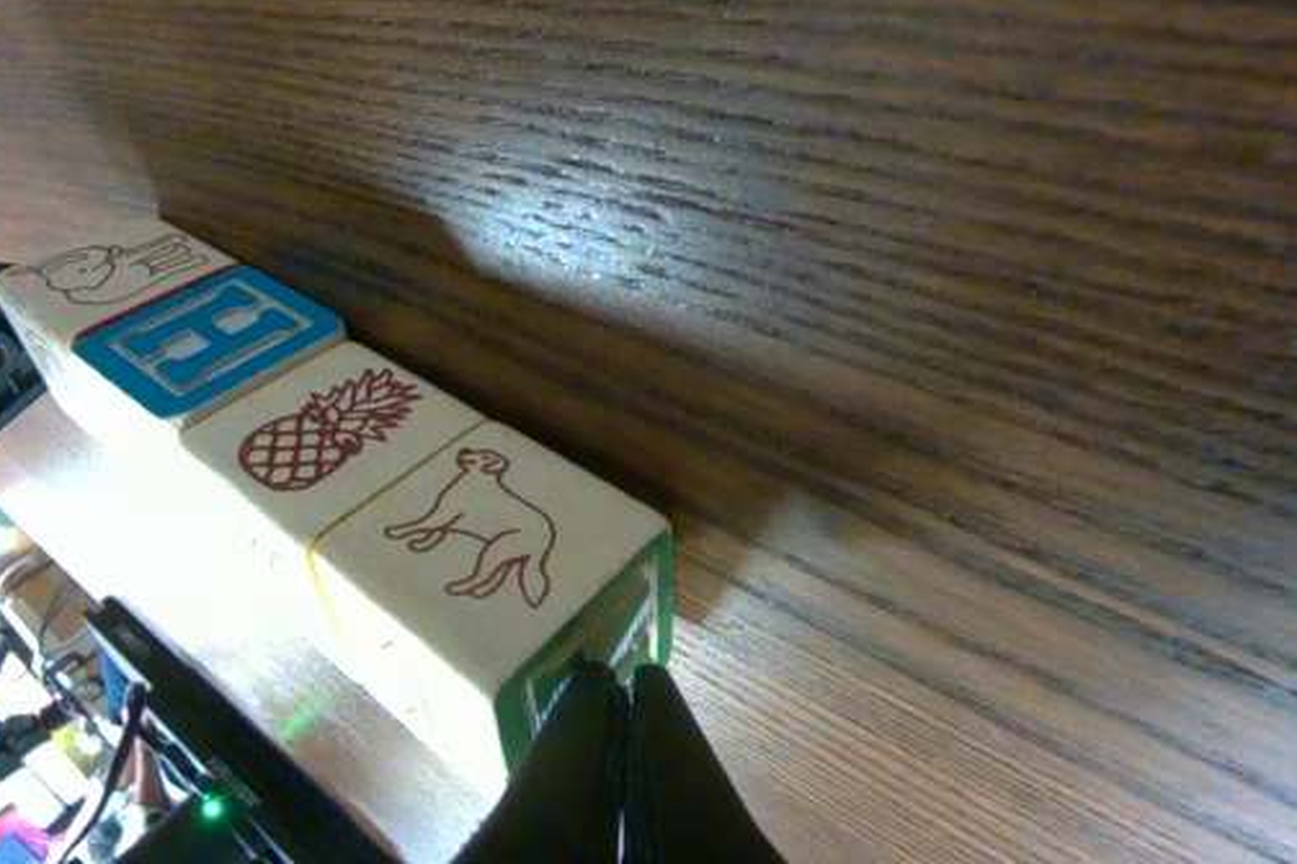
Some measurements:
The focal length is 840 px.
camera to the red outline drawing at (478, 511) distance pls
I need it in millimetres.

98

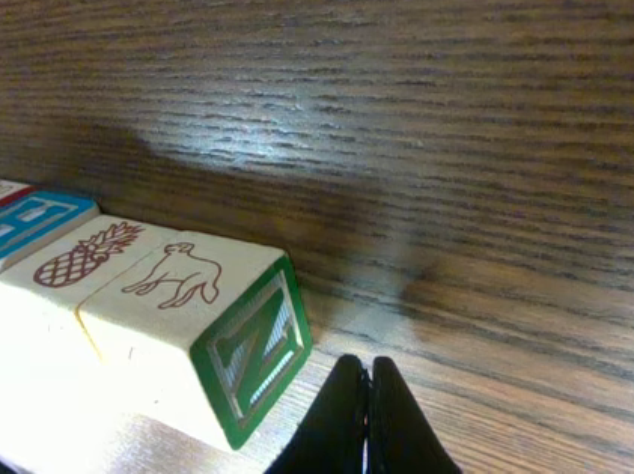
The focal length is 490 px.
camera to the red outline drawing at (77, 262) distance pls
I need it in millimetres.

106

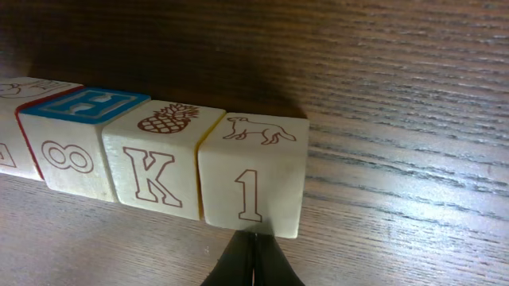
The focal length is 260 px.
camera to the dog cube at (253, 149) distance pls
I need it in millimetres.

72

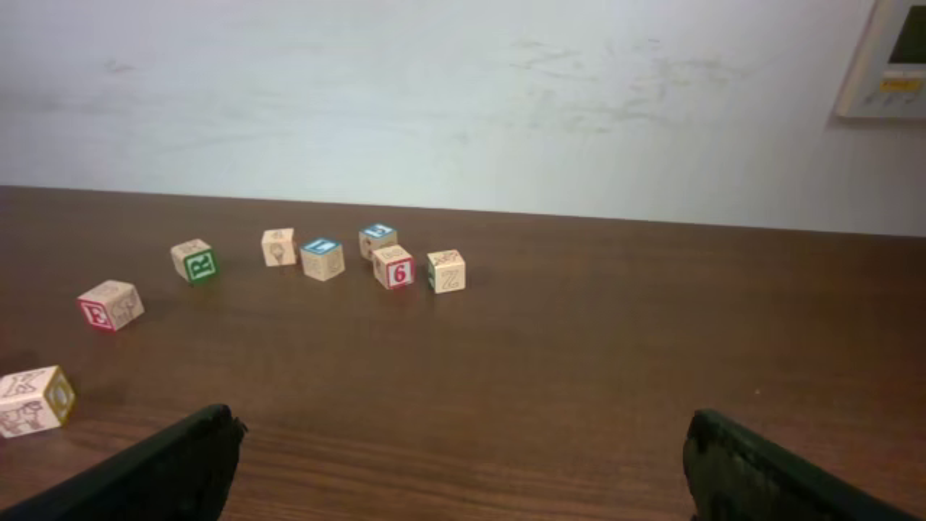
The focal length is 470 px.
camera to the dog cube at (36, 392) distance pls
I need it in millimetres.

296

